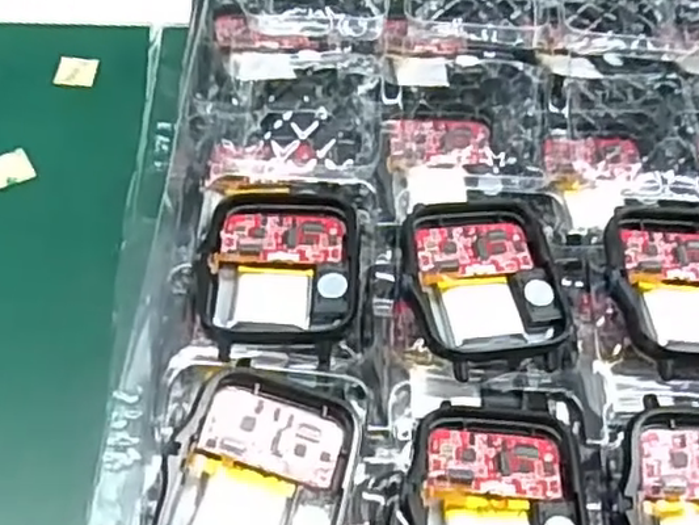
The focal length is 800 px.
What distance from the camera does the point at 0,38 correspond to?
1.201 ft

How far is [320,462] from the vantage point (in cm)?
17.8

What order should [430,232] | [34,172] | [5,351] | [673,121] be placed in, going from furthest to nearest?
[34,172] > [5,351] > [673,121] > [430,232]

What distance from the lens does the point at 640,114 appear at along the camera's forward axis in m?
0.236

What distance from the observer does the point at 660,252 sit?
20.0cm

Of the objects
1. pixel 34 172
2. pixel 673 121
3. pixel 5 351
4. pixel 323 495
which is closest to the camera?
pixel 323 495

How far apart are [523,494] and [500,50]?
13.8cm

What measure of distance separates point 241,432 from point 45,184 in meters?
0.186

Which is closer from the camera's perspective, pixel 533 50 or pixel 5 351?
pixel 533 50

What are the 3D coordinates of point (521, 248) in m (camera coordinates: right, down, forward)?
(0.044, -0.004, 0.203)

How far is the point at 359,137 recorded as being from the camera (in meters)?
0.229

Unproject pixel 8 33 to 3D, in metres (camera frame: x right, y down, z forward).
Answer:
(-0.152, -0.103, 0.369)

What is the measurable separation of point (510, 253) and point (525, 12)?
97 mm

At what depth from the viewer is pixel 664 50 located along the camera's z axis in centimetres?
24.8

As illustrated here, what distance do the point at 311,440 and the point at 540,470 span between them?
0.052m

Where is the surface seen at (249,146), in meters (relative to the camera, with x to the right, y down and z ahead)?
(-0.028, -0.033, 0.227)

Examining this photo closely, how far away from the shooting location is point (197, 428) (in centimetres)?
17.1

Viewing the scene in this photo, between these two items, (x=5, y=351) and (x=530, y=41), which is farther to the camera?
(x=5, y=351)

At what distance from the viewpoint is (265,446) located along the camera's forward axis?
0.176m

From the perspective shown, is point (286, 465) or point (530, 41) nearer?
point (286, 465)

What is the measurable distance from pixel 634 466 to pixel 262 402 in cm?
8.3

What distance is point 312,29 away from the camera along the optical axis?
0.251 metres

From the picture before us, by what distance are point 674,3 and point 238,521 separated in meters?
0.212
